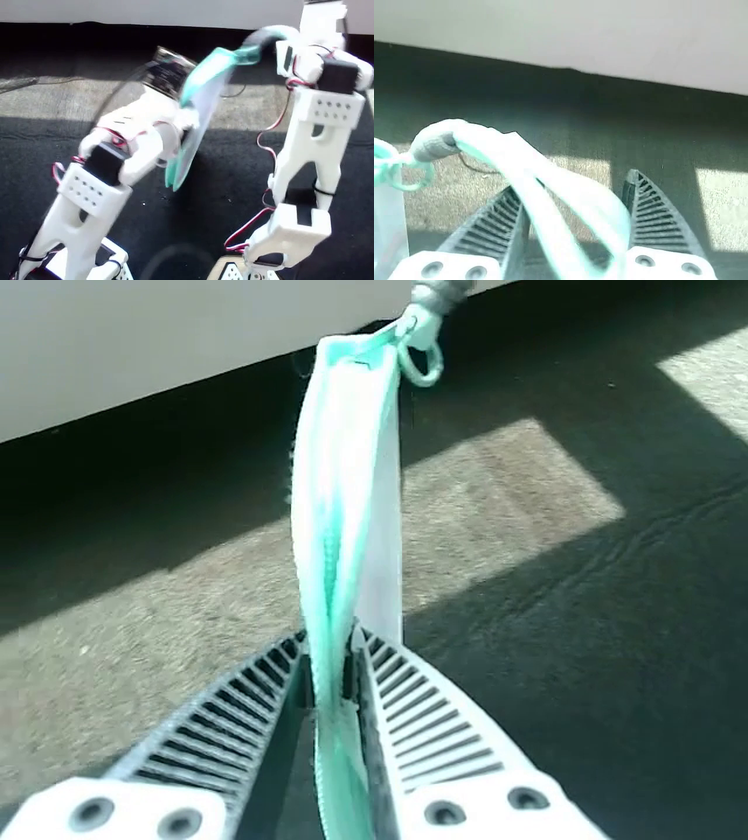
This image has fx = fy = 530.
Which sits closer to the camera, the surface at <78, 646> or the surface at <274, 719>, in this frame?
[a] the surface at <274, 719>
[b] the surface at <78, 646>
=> a
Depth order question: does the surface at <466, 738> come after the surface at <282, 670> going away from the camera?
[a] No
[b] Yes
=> a
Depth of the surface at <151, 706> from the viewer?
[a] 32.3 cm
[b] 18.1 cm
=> a
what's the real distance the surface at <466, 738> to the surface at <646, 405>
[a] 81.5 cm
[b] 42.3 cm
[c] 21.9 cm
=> b
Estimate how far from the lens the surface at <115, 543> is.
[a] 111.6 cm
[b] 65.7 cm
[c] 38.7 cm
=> c
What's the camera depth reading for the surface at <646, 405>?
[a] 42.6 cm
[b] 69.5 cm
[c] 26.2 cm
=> a
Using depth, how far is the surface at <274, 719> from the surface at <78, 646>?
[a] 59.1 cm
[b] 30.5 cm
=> b
